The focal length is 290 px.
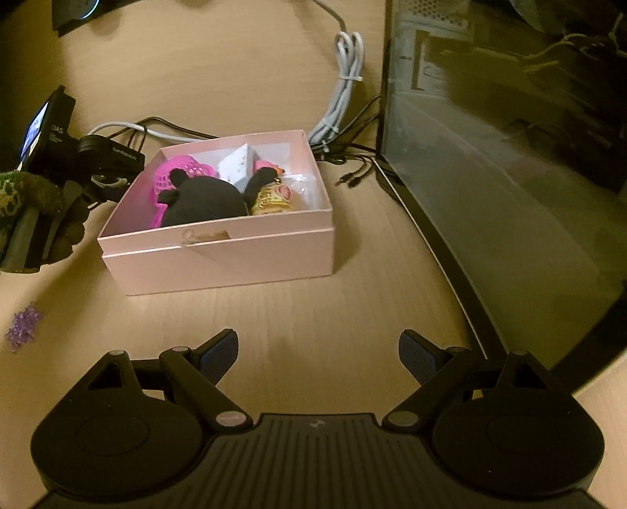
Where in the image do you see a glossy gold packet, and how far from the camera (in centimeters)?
[274, 198], 26.8 centimeters

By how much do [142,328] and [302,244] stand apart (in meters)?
0.153

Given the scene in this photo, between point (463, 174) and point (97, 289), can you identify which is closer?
point (463, 174)

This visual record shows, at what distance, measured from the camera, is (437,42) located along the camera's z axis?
0.205m

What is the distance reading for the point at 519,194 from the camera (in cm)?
14.0

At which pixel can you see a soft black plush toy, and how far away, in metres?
[204,200], 0.217 metres

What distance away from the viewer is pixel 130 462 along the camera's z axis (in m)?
0.035

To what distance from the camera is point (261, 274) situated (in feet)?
0.786

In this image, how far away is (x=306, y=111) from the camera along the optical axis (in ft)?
1.271

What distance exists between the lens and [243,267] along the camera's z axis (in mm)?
231

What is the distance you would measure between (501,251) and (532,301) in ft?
0.133

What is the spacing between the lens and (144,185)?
0.274 m

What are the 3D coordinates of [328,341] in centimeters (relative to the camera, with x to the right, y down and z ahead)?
(0.8, 5.4, 20.8)

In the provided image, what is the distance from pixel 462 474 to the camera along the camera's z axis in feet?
0.118

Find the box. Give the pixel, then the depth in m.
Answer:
(235, 251), 0.218 m

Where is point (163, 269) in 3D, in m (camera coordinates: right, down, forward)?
(-0.128, 0.003, 0.218)

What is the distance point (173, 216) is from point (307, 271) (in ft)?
0.391

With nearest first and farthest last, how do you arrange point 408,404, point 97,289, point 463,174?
point 408,404 < point 463,174 < point 97,289

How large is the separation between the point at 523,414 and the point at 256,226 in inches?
7.66

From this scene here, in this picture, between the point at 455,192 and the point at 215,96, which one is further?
the point at 215,96

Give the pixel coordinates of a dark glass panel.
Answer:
(510, 157)
